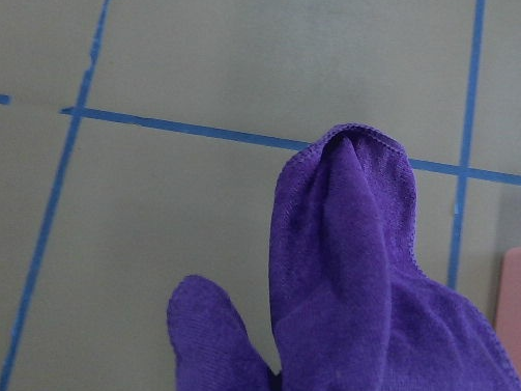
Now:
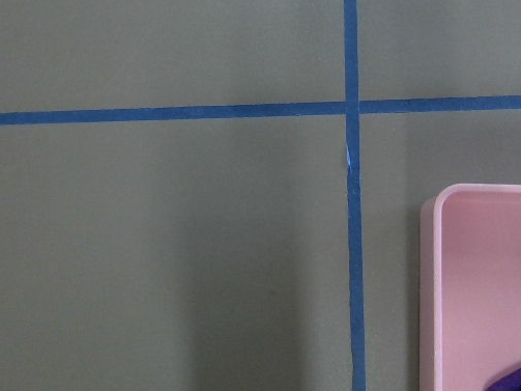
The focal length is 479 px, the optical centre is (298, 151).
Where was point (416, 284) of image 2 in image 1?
[494, 311]
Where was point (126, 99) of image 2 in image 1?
[295, 132]
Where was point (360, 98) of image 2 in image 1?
[470, 166]
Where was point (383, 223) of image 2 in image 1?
[475, 261]
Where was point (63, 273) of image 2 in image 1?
[222, 257]
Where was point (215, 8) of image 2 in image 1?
[372, 80]
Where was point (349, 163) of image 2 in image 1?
[456, 212]
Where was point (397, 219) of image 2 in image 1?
[485, 259]
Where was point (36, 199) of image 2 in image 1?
[210, 195]
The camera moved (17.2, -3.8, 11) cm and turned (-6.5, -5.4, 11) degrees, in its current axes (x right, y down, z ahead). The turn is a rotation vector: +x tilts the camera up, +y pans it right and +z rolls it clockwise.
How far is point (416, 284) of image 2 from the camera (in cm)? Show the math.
Same point in image 1: (494, 311)
Lens distortion: small
With the camera's turn undone = (494, 311) rotated by (6.5, 5.4, -11) degrees = (565, 214)
Disparity in x = 565 - 416 = 149 px
Pixels from centre = 565 - 298 = 267 px
Depth = (focal length * move right - pixels from centre * move ahead) / disparity = (479 * 17.2 - 267 * 11) / 149 = (8238.8 - 2937) / 149 = 5301.8 / 149 = 35.6 cm
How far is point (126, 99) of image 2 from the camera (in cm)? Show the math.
Same point in image 1: (295, 132)
Lens distortion: small
With the camera's turn undone = (295, 132) rotated by (6.5, 5.4, -11) degrees = (331, 74)
Disparity in x = 331 - 126 = 205 px
Pixels from centre = 331 - 298 = 33 px
Depth = (focal length * move right - pixels from centre * move ahead) / disparity = (479 * 17.2 - 33 * 11) / 205 = (8238.8 - 363) / 205 = 7875.8 / 205 = 38.4 cm
